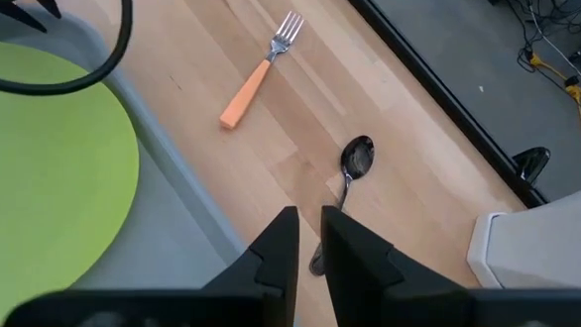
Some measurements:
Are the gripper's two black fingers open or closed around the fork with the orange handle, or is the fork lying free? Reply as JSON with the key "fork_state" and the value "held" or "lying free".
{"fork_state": "lying free"}

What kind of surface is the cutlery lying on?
A light wooden tabletop

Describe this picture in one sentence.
A robot gripper is over a wooden tabletop with a fork and a dark spoon on it, beside a grey tray holding a round green plate-like item.

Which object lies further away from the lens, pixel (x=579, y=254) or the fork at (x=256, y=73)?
The fork at (x=256, y=73)

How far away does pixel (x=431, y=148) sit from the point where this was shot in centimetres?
About 44.6 centimetres

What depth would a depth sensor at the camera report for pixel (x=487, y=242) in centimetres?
About 38.5 centimetres

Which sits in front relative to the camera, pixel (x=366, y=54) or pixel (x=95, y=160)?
Pixel (x=95, y=160)

